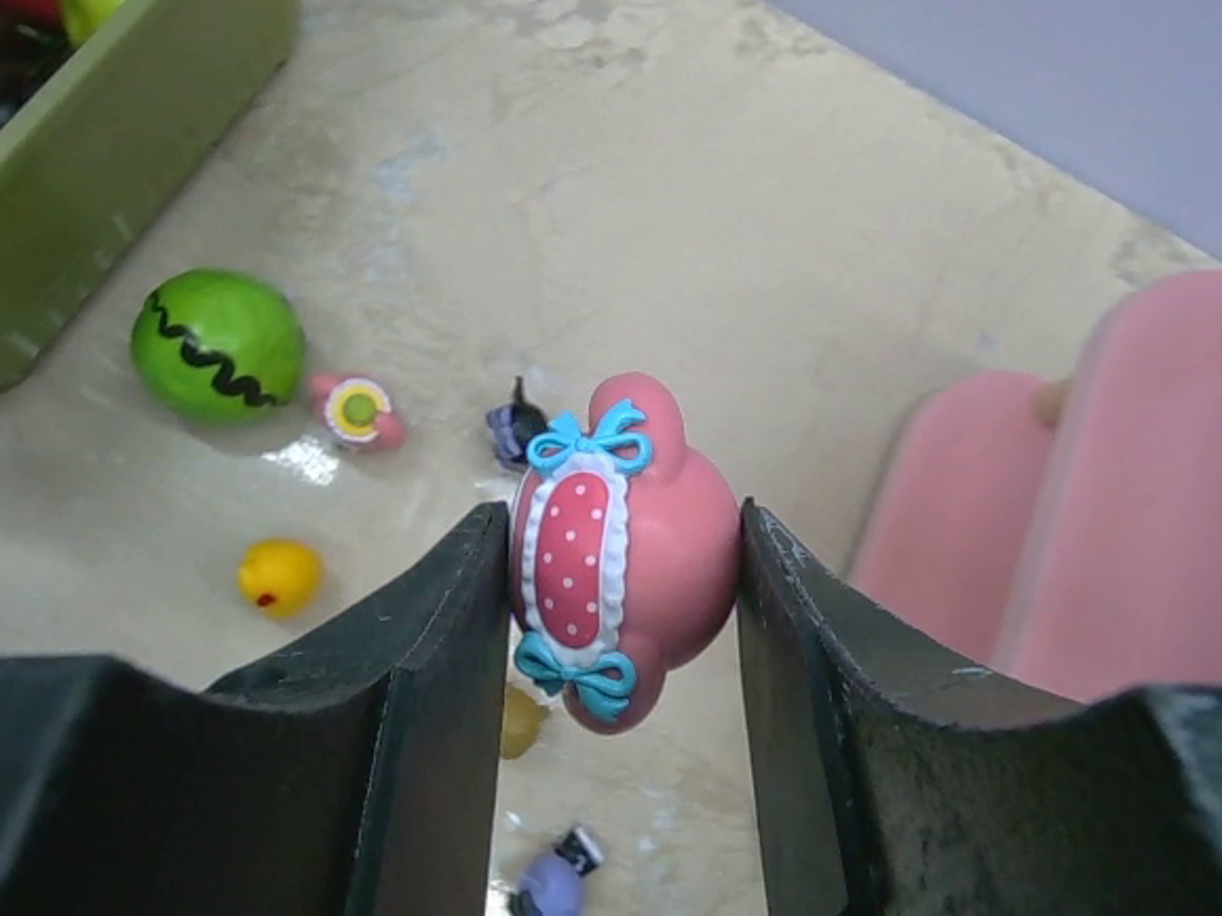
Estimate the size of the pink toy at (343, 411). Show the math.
True span ~ 3.9 cm
Endpoints: (315, 411), (393, 411)
Span in the image = 393 - 315 = 78 px
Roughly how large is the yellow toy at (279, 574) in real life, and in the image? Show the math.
True span ~ 3.8 cm
Endpoints: (247, 553), (311, 596)
Span in the image = sqrt((311 - 247)**2 + (596 - 553)**2) = 77 px
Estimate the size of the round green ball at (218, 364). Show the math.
True span ~ 7.7 cm
Endpoints: (218, 271), (218, 423)
Span in the image = 423 - 271 = 152 px
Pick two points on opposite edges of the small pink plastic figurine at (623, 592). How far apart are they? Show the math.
True span ~ 5.6 cm
Endpoints: (619, 731), (631, 375)
Span in the image = sqrt((631 - 619)**2 + (731 - 375)**2) = 356 px
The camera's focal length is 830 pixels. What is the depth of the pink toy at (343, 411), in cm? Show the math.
Distance = focal length * true span / span in the image = 830 * 3.9 / 78 = 41.5 cm
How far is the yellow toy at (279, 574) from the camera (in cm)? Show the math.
Distance = focal length * true span / span in the image = 830 * 3.8 / 77 = 41.0 cm
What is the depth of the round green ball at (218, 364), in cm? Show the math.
Distance = focal length * true span / span in the image = 830 * 7.7 / 152 = 42.0 cm
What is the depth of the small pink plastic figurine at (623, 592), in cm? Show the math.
Distance = focal length * true span / span in the image = 830 * 5.6 / 356 = 13.1 cm
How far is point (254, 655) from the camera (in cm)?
44.4
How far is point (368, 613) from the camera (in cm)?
9.5
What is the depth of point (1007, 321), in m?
0.617
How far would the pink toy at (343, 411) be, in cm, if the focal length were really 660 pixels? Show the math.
Distance = focal length * true span / span in the image = 660 * 3.9 / 78 = 33.0 cm
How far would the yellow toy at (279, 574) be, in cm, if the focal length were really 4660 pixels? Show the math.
Distance = focal length * true span / span in the image = 4660 * 3.8 / 77 = 230.0 cm
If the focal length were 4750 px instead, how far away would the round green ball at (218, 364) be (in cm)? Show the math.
Distance = focal length * true span / span in the image = 4750 * 7.7 / 152 = 240.6 cm
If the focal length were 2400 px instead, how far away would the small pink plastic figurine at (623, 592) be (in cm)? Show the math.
Distance = focal length * true span / span in the image = 2400 * 5.6 / 356 = 37.8 cm
